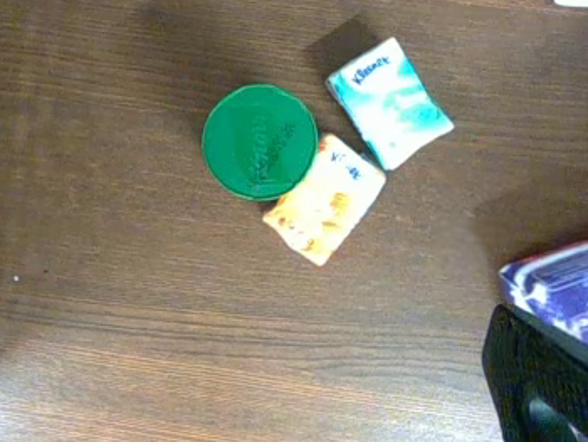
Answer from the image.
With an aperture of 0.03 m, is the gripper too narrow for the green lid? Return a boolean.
True
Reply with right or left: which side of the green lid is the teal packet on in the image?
Right.
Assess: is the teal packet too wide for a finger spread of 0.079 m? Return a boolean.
False
